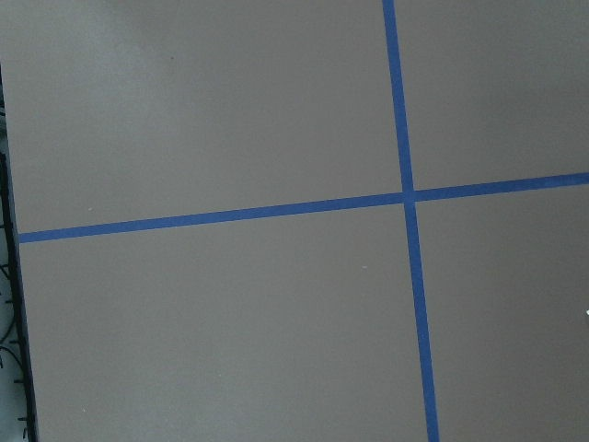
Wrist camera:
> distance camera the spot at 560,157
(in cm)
That's 34.8 cm.
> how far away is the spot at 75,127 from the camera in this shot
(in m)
Maybe 0.405 m.
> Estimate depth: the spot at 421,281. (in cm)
It's roughly 36.7 cm from the lens.
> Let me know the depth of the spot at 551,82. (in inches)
Looks like 13.6 in.
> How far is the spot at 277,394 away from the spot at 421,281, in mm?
I'd say 165 mm.
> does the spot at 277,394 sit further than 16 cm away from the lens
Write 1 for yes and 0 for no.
1
